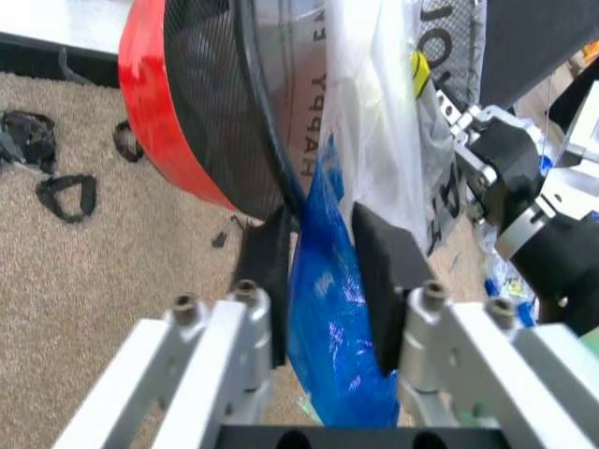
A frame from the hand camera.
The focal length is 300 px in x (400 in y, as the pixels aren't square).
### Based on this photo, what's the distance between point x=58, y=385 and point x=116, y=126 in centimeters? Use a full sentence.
The actual distance between point x=58, y=385 and point x=116, y=126 is close to 28.6 cm.

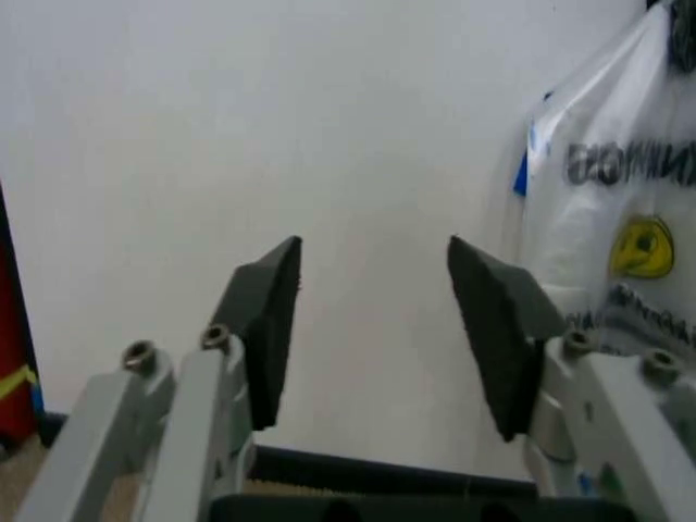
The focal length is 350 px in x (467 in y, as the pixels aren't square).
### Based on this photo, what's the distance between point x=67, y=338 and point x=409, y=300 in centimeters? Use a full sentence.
The actual distance between point x=67, y=338 and point x=409, y=300 is close to 49.7 cm.

